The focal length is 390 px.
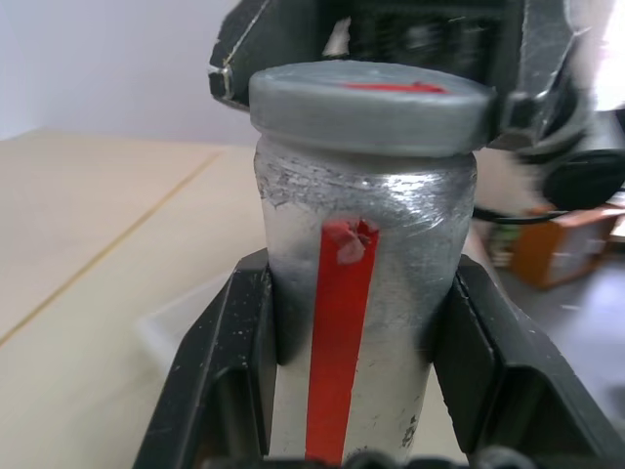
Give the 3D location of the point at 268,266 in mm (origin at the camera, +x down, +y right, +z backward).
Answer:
(6, -10, -82)

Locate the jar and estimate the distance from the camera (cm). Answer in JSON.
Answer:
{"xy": [366, 323], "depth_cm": 7.1}

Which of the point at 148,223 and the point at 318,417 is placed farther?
the point at 148,223

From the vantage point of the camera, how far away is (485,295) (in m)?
0.073

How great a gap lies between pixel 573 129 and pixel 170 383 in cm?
25.6

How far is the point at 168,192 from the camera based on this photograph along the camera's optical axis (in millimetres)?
505

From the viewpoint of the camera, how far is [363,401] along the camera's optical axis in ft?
0.269

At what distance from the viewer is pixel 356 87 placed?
5.8 centimetres

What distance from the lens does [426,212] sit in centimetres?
6.3

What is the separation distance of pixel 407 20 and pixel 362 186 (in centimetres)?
6.5

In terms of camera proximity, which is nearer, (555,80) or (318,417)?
(555,80)

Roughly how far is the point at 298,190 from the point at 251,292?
0.022m

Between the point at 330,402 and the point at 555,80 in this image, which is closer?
the point at 555,80

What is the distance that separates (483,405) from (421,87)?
5.4cm

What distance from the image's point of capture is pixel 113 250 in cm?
37.9

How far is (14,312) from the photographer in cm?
29.2

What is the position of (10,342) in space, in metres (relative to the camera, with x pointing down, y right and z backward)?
(0.075, -0.213, -0.267)

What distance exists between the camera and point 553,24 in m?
0.064
